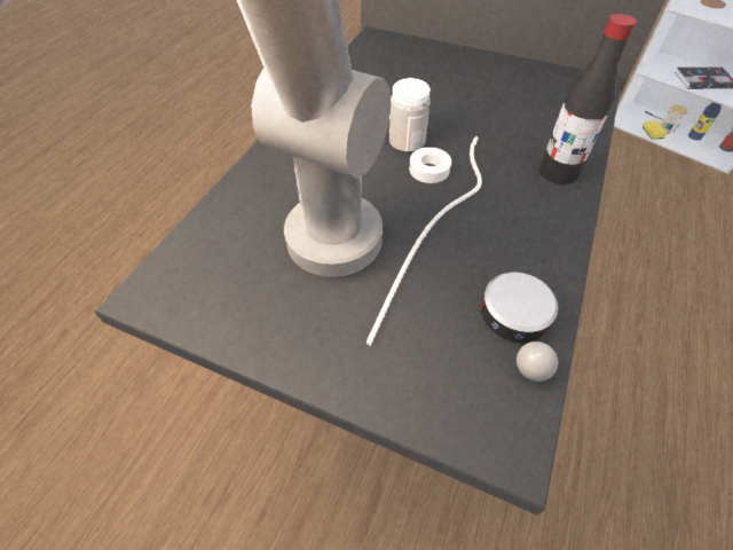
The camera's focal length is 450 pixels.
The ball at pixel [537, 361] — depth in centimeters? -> Around 47.9 cm
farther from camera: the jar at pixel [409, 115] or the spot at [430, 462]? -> The jar at pixel [409, 115]
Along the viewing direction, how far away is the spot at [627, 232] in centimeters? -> Around 175.6 cm
